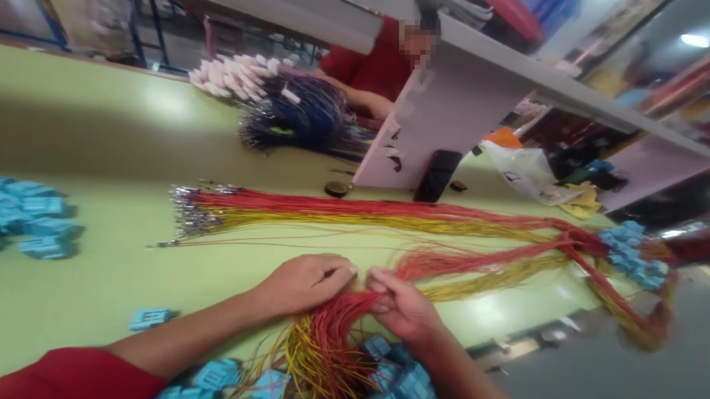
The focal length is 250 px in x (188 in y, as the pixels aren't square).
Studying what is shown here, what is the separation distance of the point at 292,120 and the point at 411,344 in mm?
668

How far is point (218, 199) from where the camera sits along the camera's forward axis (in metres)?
0.40

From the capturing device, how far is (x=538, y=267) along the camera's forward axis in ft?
1.79

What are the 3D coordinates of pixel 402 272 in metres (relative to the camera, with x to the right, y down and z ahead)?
(0.068, 0.138, 0.335)

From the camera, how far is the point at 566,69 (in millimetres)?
346

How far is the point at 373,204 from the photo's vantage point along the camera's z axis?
530 mm

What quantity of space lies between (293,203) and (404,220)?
229 mm

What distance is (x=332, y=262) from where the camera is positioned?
28.2cm

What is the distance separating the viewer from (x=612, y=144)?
1.72 meters

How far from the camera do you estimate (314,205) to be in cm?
46.5

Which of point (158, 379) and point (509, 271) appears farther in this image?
point (509, 271)

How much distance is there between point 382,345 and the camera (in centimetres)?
26.8

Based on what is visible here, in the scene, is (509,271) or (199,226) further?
(509,271)

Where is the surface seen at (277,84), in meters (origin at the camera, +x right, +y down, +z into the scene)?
(-0.191, -0.371, 0.692)

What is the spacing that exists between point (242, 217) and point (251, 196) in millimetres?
62

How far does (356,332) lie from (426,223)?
331 mm

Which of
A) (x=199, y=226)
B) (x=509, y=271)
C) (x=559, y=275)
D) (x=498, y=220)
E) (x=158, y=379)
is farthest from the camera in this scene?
(x=498, y=220)

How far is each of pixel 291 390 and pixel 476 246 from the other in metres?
0.48

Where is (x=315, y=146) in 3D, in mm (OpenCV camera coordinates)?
(-98, -169, 658)

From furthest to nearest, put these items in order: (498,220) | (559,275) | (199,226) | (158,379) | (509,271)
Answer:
1. (498,220)
2. (559,275)
3. (509,271)
4. (199,226)
5. (158,379)

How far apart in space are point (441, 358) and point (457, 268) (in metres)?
0.24

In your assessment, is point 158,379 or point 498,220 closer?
point 158,379

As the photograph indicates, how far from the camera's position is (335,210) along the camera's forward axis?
1.536ft
